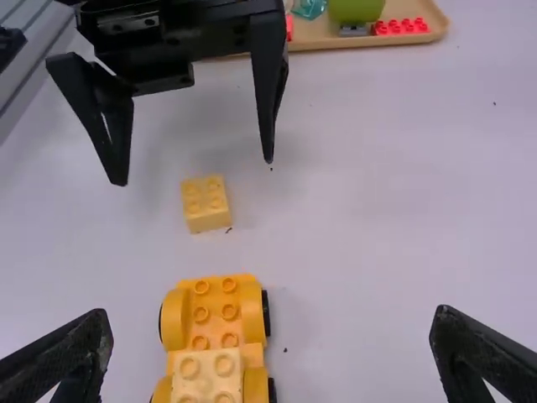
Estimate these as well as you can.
<question>If the robot must leave behind whichever item appears nearer the bottom of the photo, which of the small yellow block at [205, 207] or the yellow brick at [207, 377] does it take?</question>
<answer>the small yellow block</answer>
<question>For a time-of-flight sensor at the lens, would the small yellow block at [205, 207] or the yellow brick at [207, 377] return its echo earlier? Answer the small yellow block at [205, 207] or the yellow brick at [207, 377].</question>
<answer>the yellow brick</answer>
